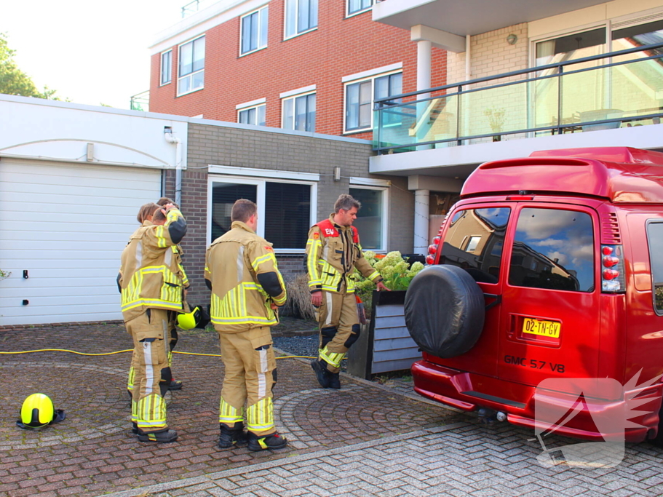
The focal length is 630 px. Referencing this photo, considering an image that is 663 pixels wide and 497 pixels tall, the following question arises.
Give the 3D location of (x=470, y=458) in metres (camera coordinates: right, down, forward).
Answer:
(1.05, 1.58, 4.76)

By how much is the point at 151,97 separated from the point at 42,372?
21943 mm

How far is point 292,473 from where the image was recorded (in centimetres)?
435

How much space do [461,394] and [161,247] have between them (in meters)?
2.67

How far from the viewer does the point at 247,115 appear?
21910 millimetres

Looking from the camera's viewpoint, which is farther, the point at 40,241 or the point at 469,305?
the point at 40,241

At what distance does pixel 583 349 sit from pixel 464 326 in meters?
0.87

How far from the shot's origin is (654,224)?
16.0 ft

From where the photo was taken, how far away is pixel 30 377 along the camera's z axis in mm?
6791

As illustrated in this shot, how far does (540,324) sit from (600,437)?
87 cm

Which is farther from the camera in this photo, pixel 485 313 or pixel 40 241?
pixel 40 241

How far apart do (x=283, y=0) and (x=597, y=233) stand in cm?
1775

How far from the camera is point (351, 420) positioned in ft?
18.4

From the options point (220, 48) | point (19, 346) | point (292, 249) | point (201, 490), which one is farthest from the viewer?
point (220, 48)

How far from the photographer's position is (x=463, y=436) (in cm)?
527

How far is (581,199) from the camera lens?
4.64 metres

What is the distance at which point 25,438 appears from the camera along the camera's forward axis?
491 centimetres

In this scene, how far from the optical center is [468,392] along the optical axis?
5114mm

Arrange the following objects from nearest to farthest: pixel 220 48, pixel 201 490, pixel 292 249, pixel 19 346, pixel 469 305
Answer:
pixel 201 490, pixel 469 305, pixel 19 346, pixel 292 249, pixel 220 48

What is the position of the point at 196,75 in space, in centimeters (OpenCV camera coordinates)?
(-517, -665, 2423)

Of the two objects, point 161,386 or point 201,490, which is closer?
point 201,490

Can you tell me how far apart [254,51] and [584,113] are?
13603mm

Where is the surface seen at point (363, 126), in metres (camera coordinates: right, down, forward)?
(0.89, -3.37, 17.50)
